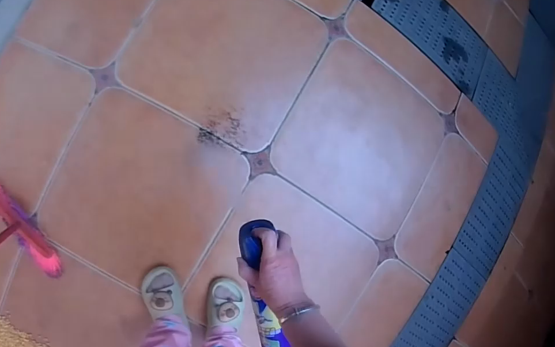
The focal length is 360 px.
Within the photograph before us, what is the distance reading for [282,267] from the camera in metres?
0.499

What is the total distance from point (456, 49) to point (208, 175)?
3.325ft

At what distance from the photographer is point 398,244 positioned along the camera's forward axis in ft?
3.690

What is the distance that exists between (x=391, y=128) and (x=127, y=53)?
83.0 centimetres

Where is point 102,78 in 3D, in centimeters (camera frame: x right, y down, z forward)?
(-47.6, -28.9, 90.4)

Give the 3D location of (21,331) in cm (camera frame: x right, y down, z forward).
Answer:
(-81.2, 49.1, 84.1)

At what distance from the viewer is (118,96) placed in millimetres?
918

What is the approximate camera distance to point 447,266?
117.7 centimetres

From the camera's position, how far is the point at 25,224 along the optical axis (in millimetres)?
813

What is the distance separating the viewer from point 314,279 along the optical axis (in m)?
1.068

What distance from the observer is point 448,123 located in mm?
1160

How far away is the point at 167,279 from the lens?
91.6 centimetres

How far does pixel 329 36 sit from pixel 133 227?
82.4cm

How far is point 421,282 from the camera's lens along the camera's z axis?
3.749 ft

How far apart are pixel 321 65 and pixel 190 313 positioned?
83.8cm

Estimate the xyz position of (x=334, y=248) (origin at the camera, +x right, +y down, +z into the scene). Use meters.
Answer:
(0.179, 0.225, 1.077)
